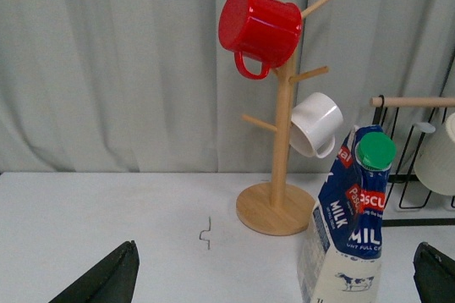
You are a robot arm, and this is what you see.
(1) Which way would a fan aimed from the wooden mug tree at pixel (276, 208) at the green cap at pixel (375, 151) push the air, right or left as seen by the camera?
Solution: right
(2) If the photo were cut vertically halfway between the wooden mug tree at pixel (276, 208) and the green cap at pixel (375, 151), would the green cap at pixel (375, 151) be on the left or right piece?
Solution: right
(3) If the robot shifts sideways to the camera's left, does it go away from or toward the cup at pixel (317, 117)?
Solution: away from
